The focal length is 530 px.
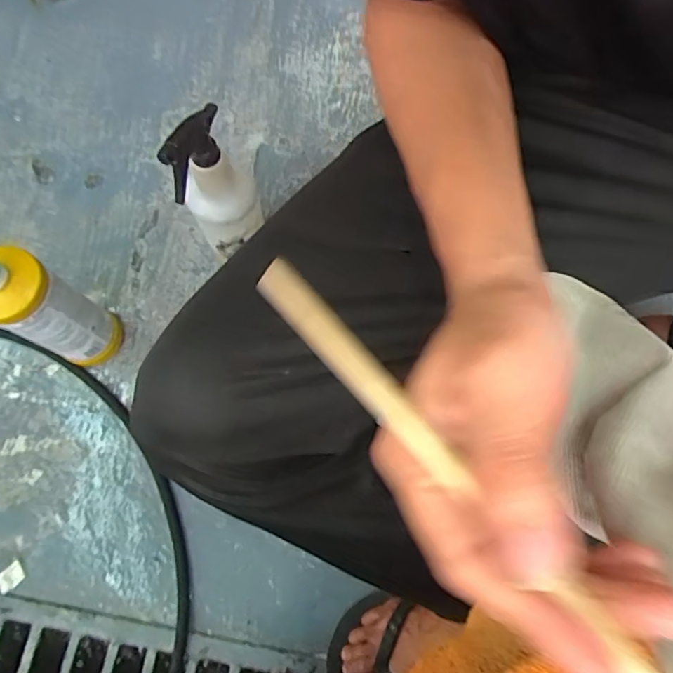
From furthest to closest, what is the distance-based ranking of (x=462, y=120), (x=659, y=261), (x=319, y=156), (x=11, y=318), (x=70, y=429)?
(x=319, y=156), (x=70, y=429), (x=11, y=318), (x=659, y=261), (x=462, y=120)

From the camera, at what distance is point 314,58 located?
0.868 metres

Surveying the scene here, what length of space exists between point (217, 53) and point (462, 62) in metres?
0.686

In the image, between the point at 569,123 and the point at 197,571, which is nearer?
the point at 569,123

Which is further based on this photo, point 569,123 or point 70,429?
point 70,429

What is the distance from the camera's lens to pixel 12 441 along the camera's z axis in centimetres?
71.3

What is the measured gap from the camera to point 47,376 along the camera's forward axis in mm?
739

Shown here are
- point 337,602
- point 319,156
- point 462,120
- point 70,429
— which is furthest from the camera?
point 319,156

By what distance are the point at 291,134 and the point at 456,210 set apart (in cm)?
63.7

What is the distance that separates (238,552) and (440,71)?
1.934 ft

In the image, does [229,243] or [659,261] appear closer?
[659,261]

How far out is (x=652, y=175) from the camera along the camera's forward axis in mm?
380

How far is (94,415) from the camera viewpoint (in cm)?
72.2

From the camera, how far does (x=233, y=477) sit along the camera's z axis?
0.335m

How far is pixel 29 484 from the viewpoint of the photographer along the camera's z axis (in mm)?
698

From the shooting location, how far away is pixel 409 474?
0.181m

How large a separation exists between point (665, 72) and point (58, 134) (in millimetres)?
818

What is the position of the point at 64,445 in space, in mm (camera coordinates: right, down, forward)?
(-363, 147, 715)

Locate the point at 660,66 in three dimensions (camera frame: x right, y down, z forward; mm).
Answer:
(189, -156, 308)

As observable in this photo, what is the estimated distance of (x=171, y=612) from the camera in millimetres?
649

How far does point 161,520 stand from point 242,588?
136 millimetres

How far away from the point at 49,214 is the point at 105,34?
31.4 cm

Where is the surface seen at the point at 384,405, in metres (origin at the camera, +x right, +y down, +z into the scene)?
(0.018, 0.025, 0.191)
